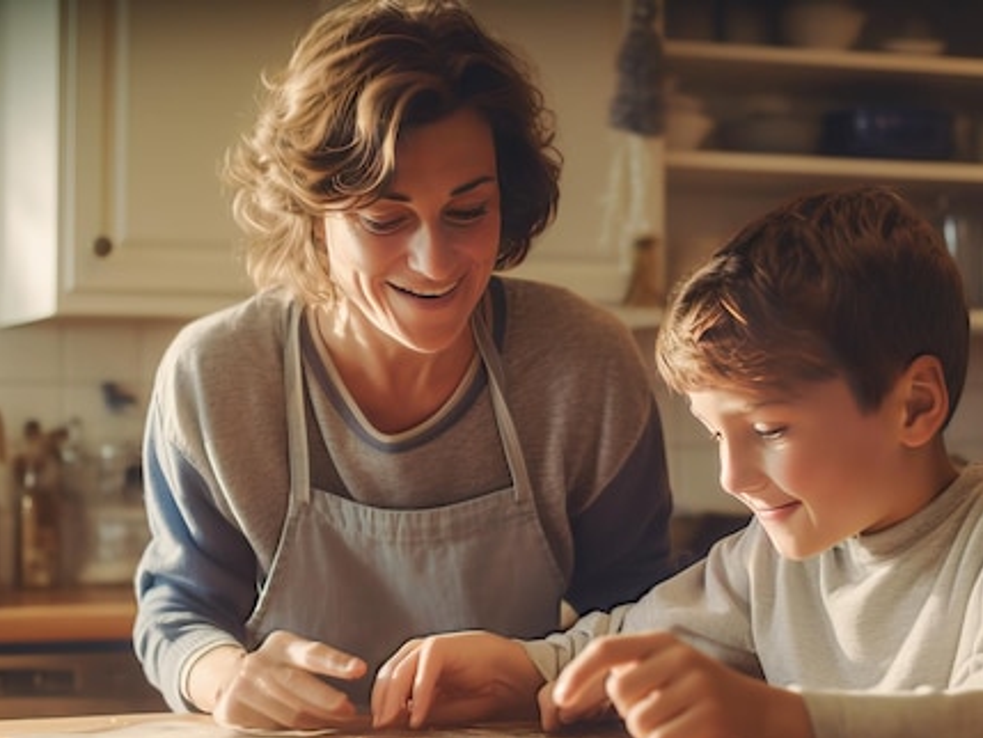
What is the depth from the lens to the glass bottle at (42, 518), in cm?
330.5
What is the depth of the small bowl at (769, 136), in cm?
355.7
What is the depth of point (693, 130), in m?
3.502
